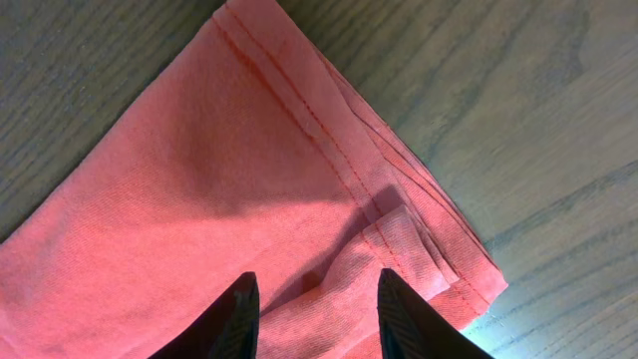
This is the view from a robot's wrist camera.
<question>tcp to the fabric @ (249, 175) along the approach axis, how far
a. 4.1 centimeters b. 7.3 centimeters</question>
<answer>a</answer>
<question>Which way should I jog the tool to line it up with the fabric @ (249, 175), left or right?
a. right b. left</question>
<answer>b</answer>
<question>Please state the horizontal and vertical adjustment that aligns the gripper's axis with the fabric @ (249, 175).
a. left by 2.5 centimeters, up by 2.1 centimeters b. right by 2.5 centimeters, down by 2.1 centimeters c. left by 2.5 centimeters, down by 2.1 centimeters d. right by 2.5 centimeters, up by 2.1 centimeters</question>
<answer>a</answer>
